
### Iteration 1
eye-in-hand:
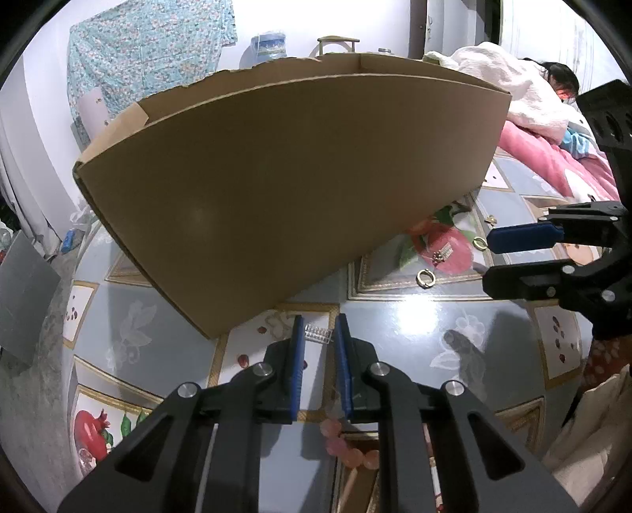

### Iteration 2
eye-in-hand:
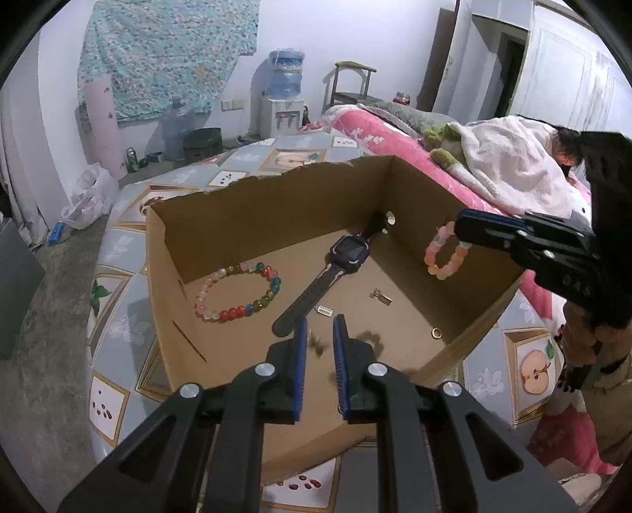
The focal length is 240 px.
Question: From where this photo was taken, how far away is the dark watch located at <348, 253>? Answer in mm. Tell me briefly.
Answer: Roughly 292 mm from the viewpoint.

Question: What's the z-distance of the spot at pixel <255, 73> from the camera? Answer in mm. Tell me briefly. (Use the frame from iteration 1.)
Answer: Roughly 200 mm from the viewpoint.

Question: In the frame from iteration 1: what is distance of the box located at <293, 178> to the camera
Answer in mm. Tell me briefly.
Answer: That's 81 mm.

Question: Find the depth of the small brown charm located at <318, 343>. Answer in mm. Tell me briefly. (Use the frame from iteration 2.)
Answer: That's 229 mm.

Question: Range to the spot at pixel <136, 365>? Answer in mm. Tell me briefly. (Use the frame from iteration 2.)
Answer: Estimated at 183 mm.

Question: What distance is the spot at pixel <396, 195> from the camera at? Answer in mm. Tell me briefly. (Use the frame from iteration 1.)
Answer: It's 127 mm away.

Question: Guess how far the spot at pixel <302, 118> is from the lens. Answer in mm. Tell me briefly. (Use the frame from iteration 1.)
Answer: The depth is 65 mm.

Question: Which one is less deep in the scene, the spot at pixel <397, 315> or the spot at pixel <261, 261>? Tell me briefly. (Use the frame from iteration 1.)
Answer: It's the spot at pixel <261, 261>.

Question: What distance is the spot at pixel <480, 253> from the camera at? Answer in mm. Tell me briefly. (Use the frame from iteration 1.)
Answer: Looks like 156 mm.

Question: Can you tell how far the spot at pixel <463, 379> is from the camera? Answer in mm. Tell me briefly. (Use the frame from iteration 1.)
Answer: About 103 mm from the camera.

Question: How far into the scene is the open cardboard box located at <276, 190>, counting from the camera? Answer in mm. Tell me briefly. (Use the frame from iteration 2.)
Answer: Looks like 238 mm.

